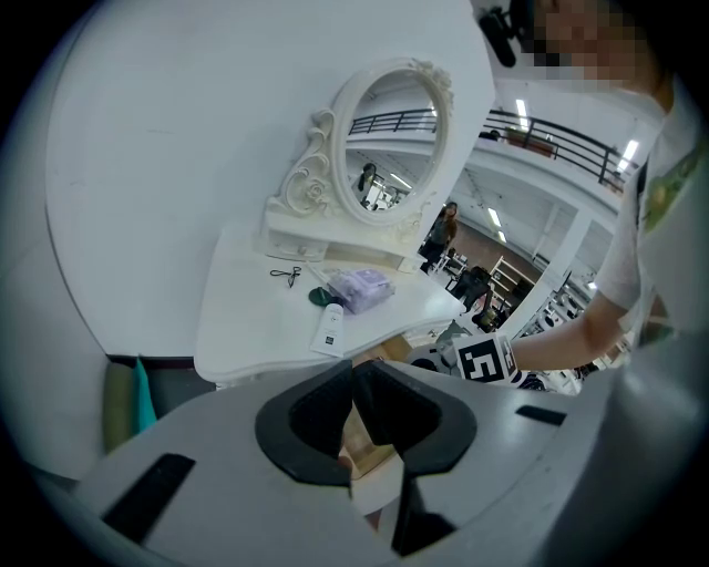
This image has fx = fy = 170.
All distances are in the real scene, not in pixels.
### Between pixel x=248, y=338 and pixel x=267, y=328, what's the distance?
approx 0.035 m

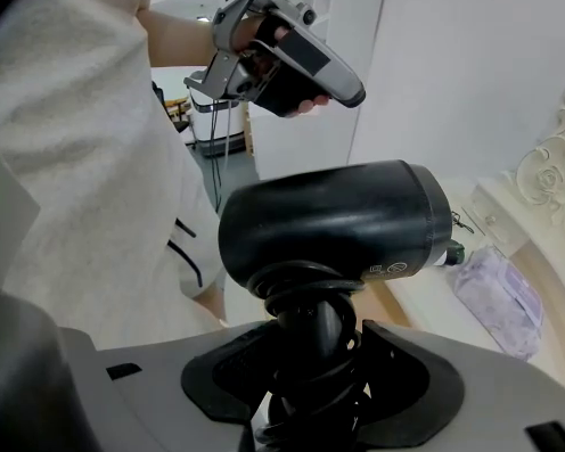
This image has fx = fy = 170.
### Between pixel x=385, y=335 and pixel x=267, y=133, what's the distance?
approx 1.068 m

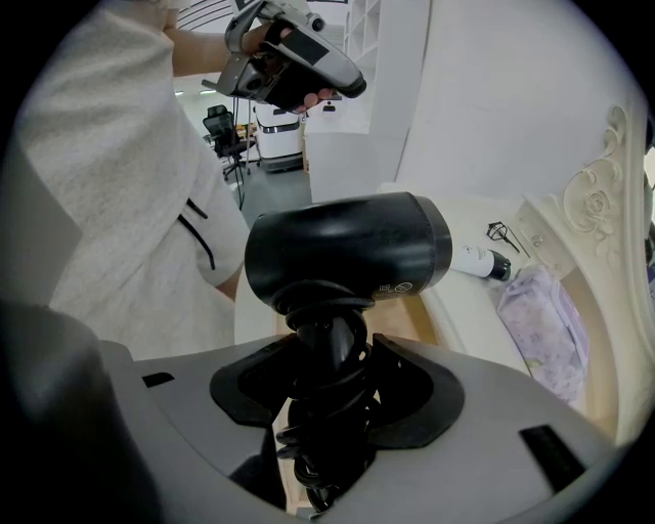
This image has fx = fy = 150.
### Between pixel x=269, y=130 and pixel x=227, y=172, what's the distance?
approx 1.020 m

